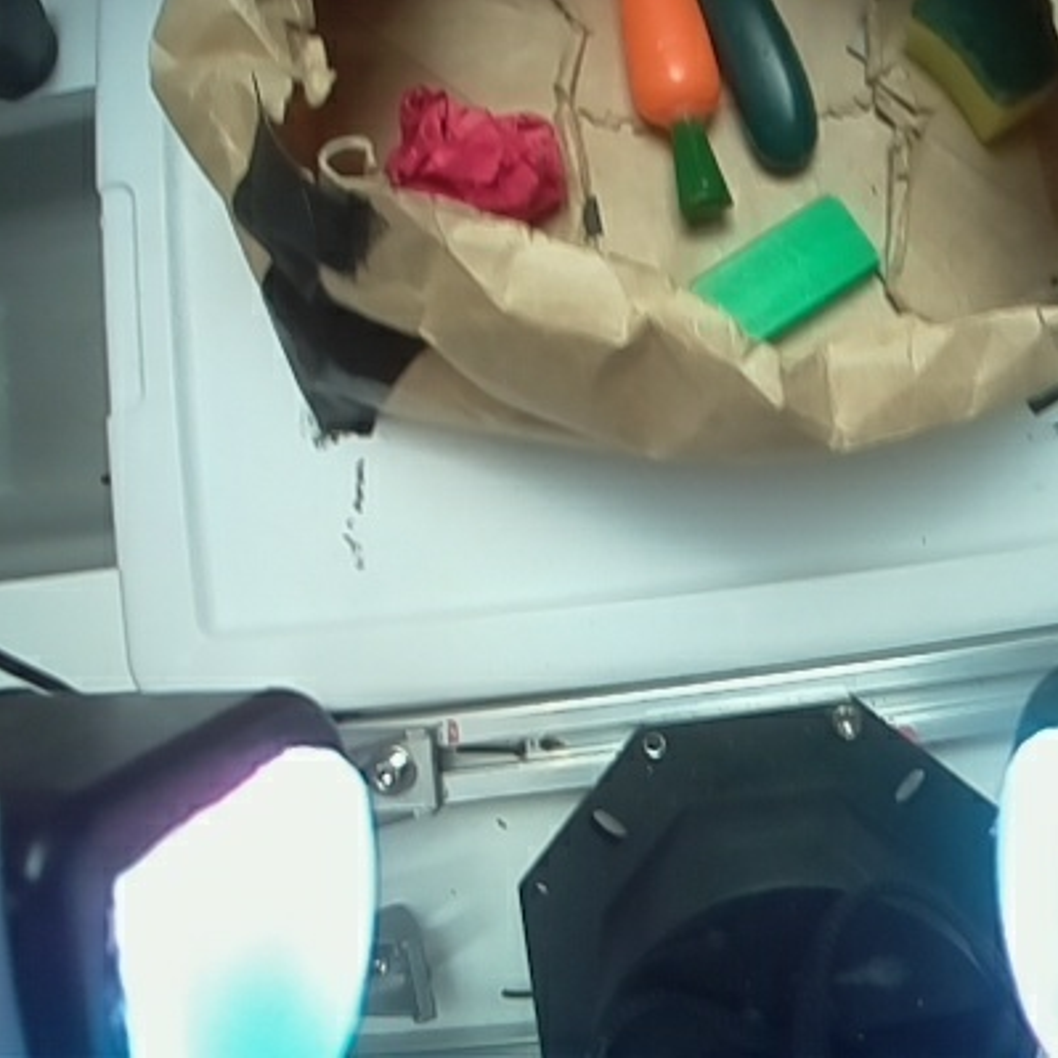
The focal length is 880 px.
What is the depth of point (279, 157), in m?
0.18
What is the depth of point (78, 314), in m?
0.30
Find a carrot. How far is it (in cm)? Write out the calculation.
Pixel: (661, 3)
Edge pixels: (627, 49), (706, 38)
Apparent span = sqrt((706 - 627)^2 + (49 - 38)^2) = 80 px
Physical span ≈ 2.6 cm
Depth = focal length * physical span / apparent span = 880 * 2.6 / 80 = 28.6 cm
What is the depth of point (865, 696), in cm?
26.8
